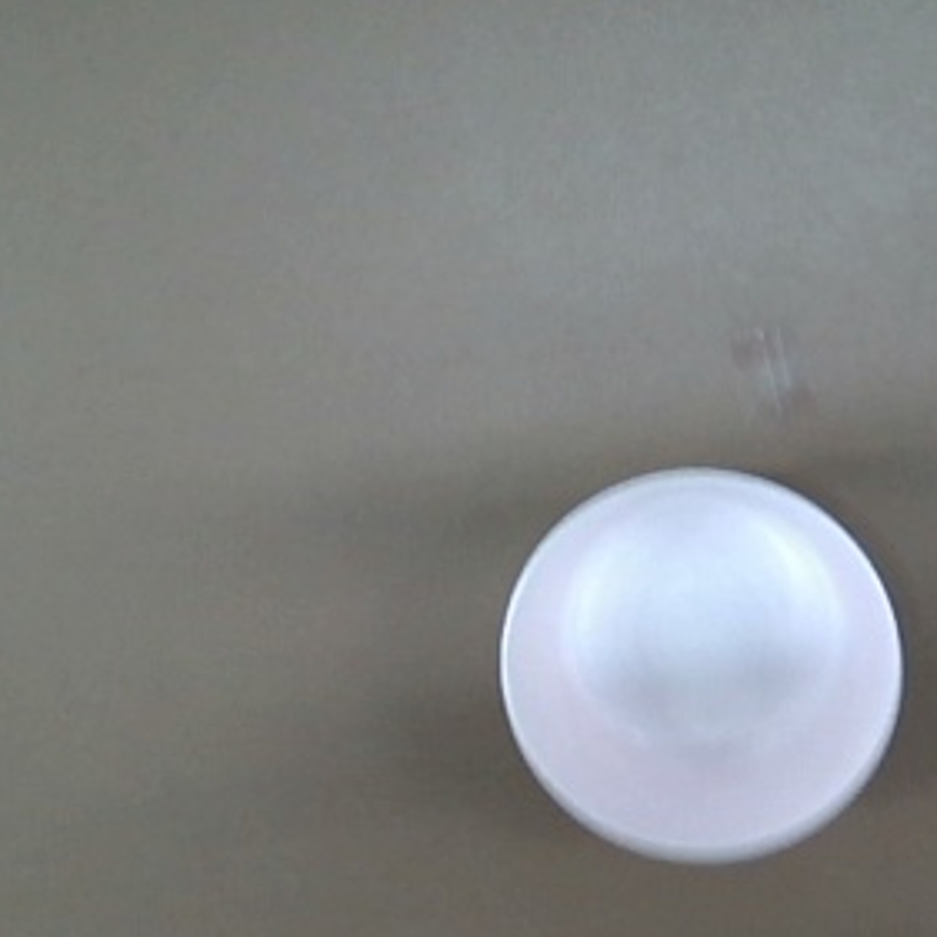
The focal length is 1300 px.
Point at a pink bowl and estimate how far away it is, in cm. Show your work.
Location: (705, 665)
Edges: (501, 665), (901, 665)
Size in pixels = 901 − 501 = 400 px
Physical size ≈ 12.7 cm
Depth = focal length × physical size ÷ size in pixels = 1300 × 12.7 ÷ 400 = 41.3 cm
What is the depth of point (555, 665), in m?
0.426
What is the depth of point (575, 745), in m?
0.426
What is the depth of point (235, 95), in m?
0.404
